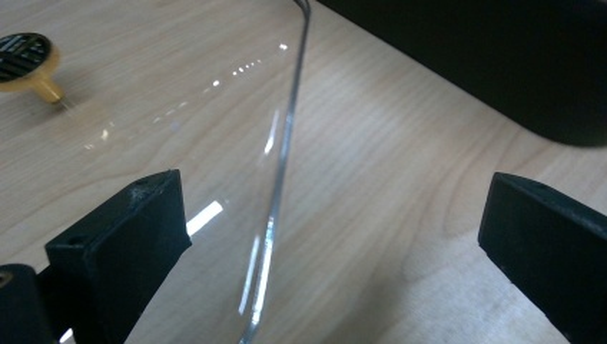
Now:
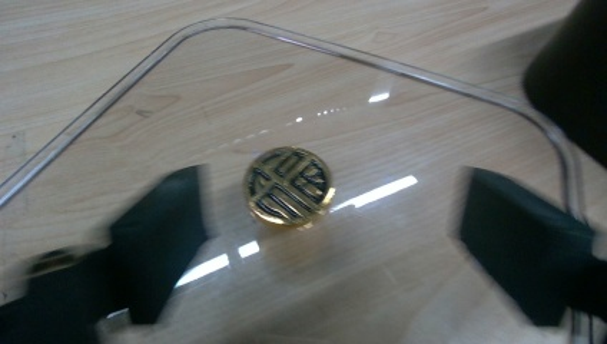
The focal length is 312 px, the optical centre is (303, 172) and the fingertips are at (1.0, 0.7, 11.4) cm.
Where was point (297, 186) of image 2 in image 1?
[23, 57]
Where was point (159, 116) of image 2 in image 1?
out of view
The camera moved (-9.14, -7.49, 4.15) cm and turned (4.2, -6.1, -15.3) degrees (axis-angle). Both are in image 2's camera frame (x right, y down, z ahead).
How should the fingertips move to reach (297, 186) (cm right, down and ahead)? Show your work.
Match in image 1: (23, 57)
Lens distortion: small
Without the rotation = (23, 57) rotated by (-4.2, 6.1, 15.3) degrees = (117, 32)
Disparity in x = 117 - 297 = -180 px
Pixels from centre = 117 - 303 = -186 px
Depth = (focal length * move right - pixels from centre * move ahead) / disparity = (312 * (-9.14) - (-186) * 4.15) / (-180) = (-2851.68 - (-771.9)) / (-180) = -2079.78 / (-180) = 11.6 cm
Right of the camera = (x - centre x) * depth / focal length = (297 - 303) * 11.6 / 312 = -0.2 cm
Down from the camera = (y - centre y) * depth / focal length = (186 - 172) * 11.6 / 312 = 0.5 cm
Offset = (right, down, depth) - fingertips = (-0.2, 0.5, 11.6) - (1.0, 0.7, 11.4) = (-1.2, -0.2, 0.2) cm
Would the fingertips close on that exact spot? yes
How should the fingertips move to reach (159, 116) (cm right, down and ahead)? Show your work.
Match in image 1: out of view, so can't triangulate
Depth ~ 17.3 cm
Right of the camera = (x - centre x) * depth / focal length = (159 - 303) * 17.3 / 312 = -8.0 cm
Down from the camera = (y - centre y) * depth / focal length = (116 - 172) * 17.3 / 312 = -3.1 cm
Offset = (right, down, depth) - fingertips = (-8.0, -3.1, 17.3) - (1.0, 0.7, 11.4) = (-9.0, -3.8, 5.9) cm
Would the fingertips close on that exact spot? no
